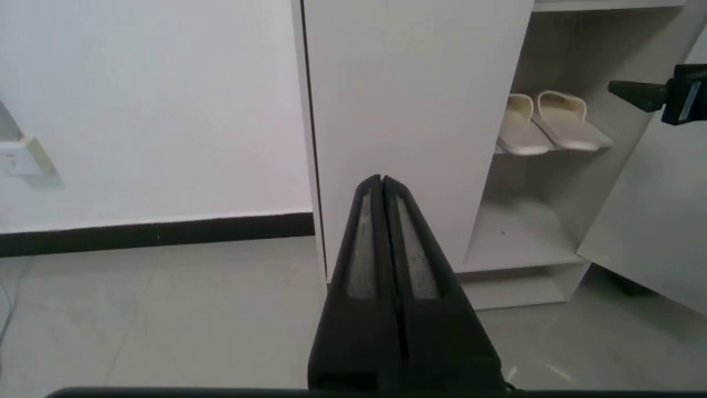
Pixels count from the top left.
For this image, determine the depth of pixel (569, 330). In cm, please. Roughly is fine.
54
What's the depth of pixel (166, 333) in this frame in cm? Roughly is fine.
53
Pixel (162, 91) closer than 64 cm to the lens? Write 1 for yes and 0 for no.
1
Compare pixel (318, 291) with pixel (252, 378): which one is closer to the camera?
pixel (252, 378)
20 cm: is pixel (338, 104) farther than that from the camera? Write 1 for yes and 0 for no.
1
quick q: pixel (687, 72) under 46 cm from the cam? Write 1 for yes and 0 for no.
1
Estimate the real-world distance between pixel (338, 104) and pixel (166, 333). In cm, please. Roughly is fine.
45
